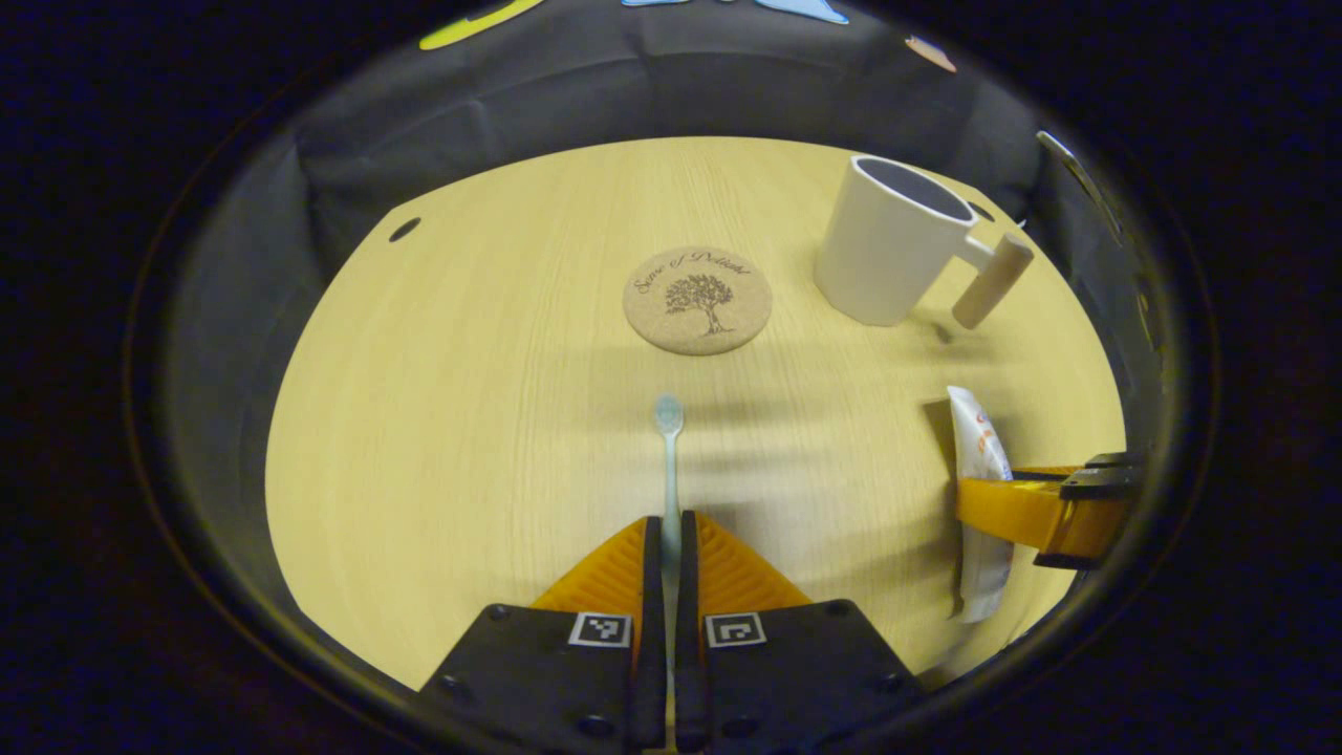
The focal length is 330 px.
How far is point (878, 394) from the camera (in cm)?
17.3
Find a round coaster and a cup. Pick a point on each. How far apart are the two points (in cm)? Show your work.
Round coaster: pixel (696, 292), depth ≈ 20.3 cm
Cup: pixel (902, 221), depth ≈ 12.0 cm
Difference across the image ≈ 10.5 cm
Depth difference = 20.3 − 12.0 = 8.3 cm
Straight-line distance = √(difference across the image² + depth difference²) = √(10.5² + 8.3²) = 13.4 cm
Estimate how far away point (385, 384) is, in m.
0.199
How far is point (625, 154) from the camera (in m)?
0.317
